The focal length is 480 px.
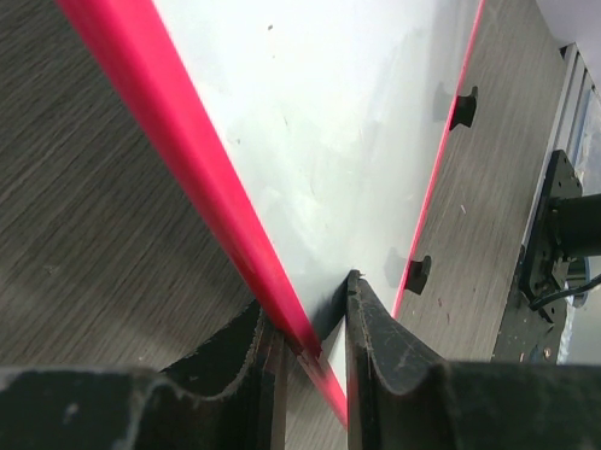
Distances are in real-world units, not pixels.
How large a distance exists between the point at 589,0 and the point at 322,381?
0.66m

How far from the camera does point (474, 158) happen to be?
1.361ft

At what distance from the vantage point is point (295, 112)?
10.4cm

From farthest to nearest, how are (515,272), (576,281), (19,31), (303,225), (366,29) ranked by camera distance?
(576,281)
(515,272)
(19,31)
(366,29)
(303,225)

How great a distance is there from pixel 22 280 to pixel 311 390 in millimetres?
154

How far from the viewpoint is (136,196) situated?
0.21m

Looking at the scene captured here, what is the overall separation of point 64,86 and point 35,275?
79 mm

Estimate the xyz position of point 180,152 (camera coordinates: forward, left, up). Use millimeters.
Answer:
(67, 17, 10)

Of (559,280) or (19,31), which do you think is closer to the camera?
(19,31)

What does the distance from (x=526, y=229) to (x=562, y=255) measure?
55mm

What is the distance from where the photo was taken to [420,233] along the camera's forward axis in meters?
0.33

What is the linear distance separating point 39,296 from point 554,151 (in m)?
0.54

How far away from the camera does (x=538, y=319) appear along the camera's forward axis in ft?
1.47

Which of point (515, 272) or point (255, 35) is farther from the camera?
point (515, 272)

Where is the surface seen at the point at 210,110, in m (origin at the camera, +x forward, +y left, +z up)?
(0.073, 0.014, 0.018)

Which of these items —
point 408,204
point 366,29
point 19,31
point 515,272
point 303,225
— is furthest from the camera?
point 515,272

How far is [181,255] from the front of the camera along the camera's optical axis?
223 mm

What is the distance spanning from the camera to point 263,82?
89 mm

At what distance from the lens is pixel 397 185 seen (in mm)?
224

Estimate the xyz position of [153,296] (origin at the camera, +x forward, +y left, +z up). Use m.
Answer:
(0.212, 0.064, -0.031)

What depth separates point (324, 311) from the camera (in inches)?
5.35

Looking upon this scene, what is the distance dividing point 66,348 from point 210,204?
0.14m

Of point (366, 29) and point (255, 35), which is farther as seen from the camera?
point (366, 29)
